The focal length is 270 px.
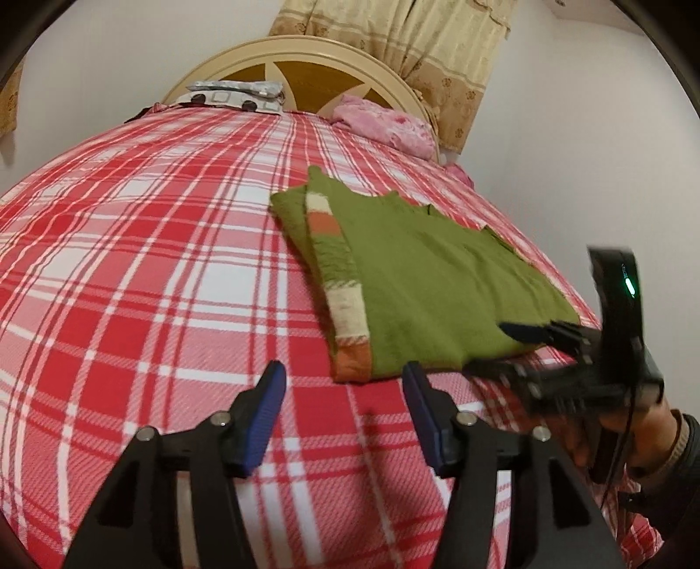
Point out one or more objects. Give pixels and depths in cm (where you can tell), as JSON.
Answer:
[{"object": "rounded cream headboard", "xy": [306, 57]}, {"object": "bed", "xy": [131, 272], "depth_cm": 15.7}, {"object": "grey patterned pillow", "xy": [236, 94], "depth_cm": 95.8}, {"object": "crumpled pink cloth", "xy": [385, 125], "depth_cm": 111.9}]

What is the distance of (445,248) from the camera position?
11.89 inches

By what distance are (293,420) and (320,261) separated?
0.11m

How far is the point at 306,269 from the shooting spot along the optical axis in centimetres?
22.6

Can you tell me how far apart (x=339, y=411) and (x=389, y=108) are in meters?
1.77

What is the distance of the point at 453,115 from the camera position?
56.21 inches

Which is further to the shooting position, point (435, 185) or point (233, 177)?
point (435, 185)

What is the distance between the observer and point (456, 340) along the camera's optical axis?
195mm

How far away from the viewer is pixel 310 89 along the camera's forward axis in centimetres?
122.7

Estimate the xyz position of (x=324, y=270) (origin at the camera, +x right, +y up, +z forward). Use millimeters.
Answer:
(-13, 19, 185)

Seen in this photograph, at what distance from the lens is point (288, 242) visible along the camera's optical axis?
9.75 inches

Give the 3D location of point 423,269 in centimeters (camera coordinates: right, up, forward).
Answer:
(7.5, 2.6, 23.9)

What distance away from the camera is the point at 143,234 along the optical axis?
19.2 cm

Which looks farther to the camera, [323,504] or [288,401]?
[288,401]

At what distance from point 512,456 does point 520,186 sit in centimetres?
211.2

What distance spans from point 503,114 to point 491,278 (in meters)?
2.08

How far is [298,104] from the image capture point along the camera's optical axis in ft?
4.22
